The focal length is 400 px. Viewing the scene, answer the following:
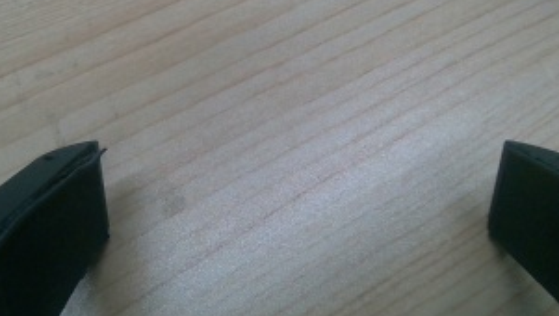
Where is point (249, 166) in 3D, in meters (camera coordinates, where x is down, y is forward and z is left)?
(0.002, 0.105, 0.008)

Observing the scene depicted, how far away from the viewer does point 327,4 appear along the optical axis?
12.7 centimetres

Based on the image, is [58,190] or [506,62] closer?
[58,190]

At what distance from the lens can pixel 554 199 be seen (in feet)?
0.239

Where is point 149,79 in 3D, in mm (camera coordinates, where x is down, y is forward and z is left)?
(-23, 114, 38)

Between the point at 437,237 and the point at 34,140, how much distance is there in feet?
0.350

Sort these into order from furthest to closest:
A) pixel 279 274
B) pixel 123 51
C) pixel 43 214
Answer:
pixel 123 51 > pixel 279 274 > pixel 43 214

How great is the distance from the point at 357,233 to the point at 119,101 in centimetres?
7.3

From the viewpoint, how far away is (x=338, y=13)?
12.6cm

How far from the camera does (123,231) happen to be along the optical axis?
0.317 ft

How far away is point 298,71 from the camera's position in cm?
11.7

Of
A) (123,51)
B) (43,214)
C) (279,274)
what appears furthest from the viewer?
(123,51)

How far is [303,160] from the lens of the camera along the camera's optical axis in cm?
10.6

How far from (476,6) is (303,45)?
0.058 meters

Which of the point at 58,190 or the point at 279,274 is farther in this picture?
the point at 279,274

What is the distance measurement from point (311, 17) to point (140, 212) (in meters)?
0.077

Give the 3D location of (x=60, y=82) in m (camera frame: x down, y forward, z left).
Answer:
(-0.022, 0.112, 0.064)

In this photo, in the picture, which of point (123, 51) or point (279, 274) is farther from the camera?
point (123, 51)

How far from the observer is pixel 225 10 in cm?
12.5

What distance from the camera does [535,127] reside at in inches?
4.46

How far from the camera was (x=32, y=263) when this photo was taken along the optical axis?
0.062 metres
